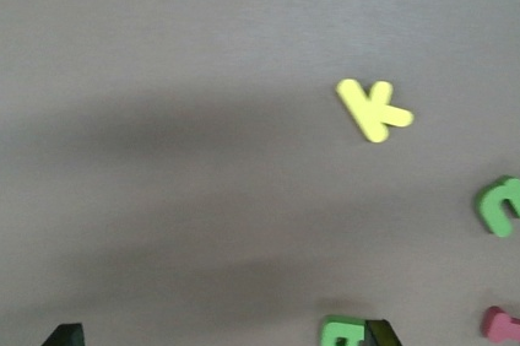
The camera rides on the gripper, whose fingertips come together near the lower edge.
* **measured fingertip distance to the red letter:** 6 inches.
